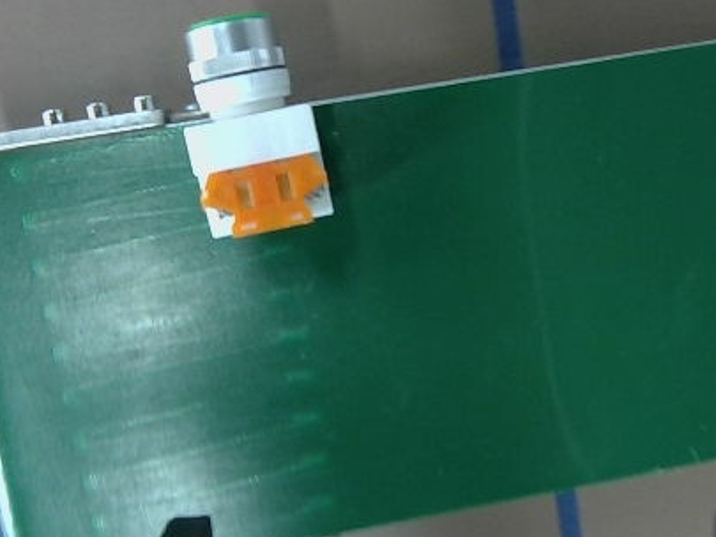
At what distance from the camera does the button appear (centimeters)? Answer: 25.1
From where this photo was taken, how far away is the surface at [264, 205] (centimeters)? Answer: 25.3
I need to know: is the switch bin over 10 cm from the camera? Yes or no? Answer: Not in frame.
